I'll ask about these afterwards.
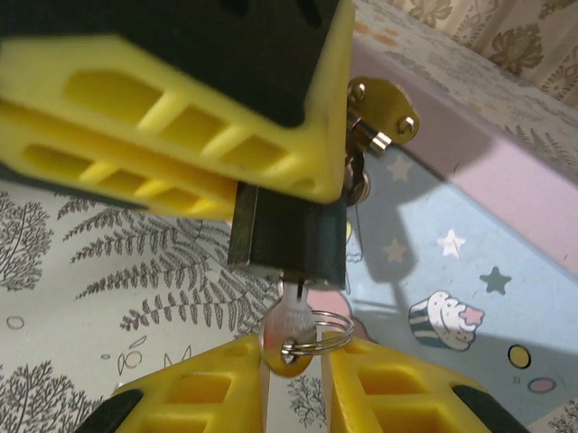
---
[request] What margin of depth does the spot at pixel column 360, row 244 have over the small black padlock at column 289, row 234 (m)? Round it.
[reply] Measured from the camera, the spot at pixel column 360, row 244 sits behind the small black padlock at column 289, row 234 by 0.05 metres.
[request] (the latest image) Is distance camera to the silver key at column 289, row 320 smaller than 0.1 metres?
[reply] Yes.
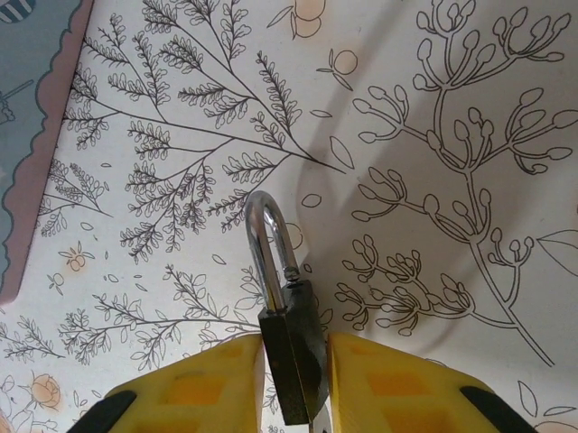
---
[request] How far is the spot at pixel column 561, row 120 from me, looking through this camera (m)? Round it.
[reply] From where the picture was taken, the spot at pixel column 561, row 120 is about 0.09 metres away.
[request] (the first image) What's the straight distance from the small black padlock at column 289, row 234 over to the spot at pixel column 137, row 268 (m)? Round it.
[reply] The actual distance between the small black padlock at column 289, row 234 and the spot at pixel column 137, row 268 is close to 0.11 metres.
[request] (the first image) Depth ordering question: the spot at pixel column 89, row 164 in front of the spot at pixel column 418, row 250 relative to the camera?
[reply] Yes.
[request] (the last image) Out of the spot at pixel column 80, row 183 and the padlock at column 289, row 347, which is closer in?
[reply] In the comparison between the spot at pixel column 80, row 183 and the padlock at column 289, row 347, the closer to the camera is the padlock at column 289, row 347.
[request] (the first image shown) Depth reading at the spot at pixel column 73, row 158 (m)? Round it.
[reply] The z-distance from the camera to the spot at pixel column 73, row 158 is 0.06 metres.
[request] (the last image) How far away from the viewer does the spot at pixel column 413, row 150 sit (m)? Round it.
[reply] Seen from the camera, the spot at pixel column 413, row 150 lies at a depth of 0.10 metres.
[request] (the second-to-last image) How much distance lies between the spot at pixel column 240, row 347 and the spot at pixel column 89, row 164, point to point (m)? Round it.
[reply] The distance from the spot at pixel column 240, row 347 to the spot at pixel column 89, row 164 is 0.05 metres.
